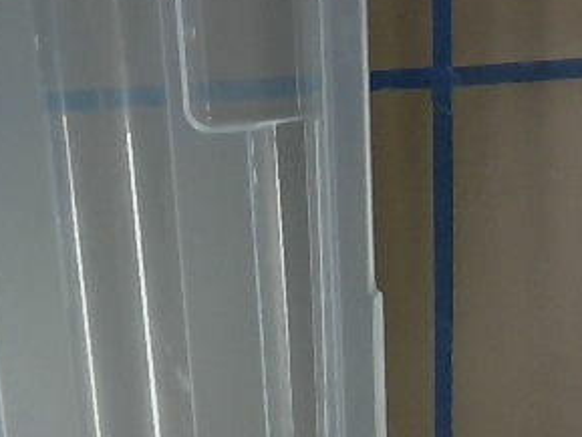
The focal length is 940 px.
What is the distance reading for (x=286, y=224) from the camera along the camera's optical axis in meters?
0.48

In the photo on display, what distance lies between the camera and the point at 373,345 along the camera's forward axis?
30.7cm

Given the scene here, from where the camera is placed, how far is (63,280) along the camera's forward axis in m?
0.47

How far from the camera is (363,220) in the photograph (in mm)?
301

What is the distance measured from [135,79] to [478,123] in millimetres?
175

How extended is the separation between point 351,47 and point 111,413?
0.910 ft

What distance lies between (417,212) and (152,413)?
6.94 inches

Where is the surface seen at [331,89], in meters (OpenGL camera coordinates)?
(0.012, 0.040, -0.295)

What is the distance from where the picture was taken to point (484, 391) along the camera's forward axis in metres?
0.52

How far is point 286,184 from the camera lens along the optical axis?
48.2cm

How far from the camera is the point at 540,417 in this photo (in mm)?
524

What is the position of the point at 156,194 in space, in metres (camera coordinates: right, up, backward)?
(-0.069, 0.012, -0.473)

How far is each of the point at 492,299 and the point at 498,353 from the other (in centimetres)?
3.1

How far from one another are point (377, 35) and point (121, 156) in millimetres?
141

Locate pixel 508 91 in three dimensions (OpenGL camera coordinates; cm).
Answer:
(11.0, 6.4, -49.1)

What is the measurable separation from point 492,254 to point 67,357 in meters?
0.23

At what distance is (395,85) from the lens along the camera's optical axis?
482 mm

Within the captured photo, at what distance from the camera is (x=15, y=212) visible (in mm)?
464
